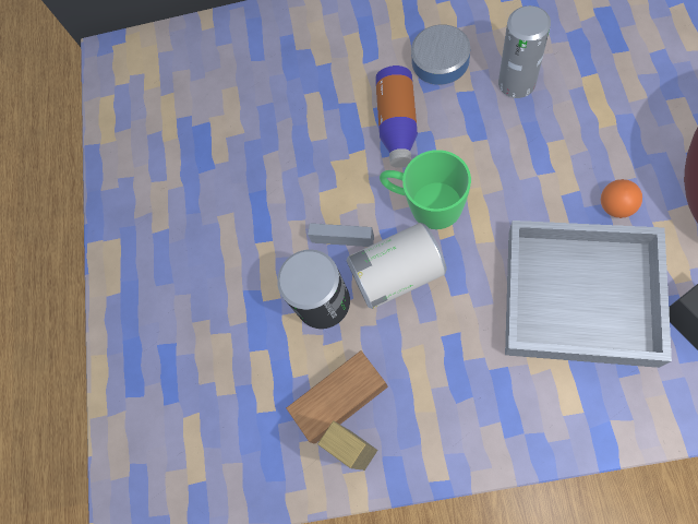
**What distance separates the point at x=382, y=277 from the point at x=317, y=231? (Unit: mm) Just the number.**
124

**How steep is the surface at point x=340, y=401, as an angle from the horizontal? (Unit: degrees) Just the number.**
0

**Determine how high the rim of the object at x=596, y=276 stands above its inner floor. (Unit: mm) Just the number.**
35

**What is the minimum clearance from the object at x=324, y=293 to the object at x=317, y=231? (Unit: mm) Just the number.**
46

